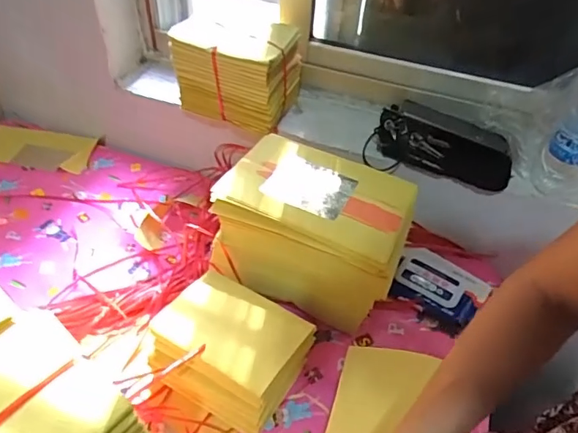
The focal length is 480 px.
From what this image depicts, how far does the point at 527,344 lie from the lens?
0.37 m

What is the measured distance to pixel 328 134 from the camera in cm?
78.7

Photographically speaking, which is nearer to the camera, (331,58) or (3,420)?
(3,420)

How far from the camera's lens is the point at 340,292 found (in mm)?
626

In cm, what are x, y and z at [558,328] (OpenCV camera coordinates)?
(21.2, 8.8, 37.8)

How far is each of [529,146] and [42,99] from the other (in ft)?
2.94

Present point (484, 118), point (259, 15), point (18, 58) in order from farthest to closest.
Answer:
point (259, 15)
point (18, 58)
point (484, 118)

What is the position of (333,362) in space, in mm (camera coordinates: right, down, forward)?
(60, 194, 639)

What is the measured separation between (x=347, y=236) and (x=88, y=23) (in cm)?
57.7

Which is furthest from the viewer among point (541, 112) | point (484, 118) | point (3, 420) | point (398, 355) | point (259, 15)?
point (259, 15)

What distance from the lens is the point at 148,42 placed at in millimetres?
904

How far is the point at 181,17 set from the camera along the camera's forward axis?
1.00 metres

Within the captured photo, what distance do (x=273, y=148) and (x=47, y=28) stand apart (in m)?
0.47

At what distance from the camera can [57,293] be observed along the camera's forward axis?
705 millimetres

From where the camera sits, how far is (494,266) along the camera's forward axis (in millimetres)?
763

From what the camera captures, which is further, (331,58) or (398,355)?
(331,58)

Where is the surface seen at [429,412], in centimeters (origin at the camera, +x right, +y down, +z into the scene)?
(11.2, 15.7, 38.3)

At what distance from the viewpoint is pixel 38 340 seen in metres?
0.38

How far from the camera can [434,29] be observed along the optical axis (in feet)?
4.33

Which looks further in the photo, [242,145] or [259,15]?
[259,15]

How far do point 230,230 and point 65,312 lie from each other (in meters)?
0.26

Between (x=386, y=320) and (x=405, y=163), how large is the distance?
0.23 metres

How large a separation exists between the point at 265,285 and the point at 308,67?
37.7 centimetres
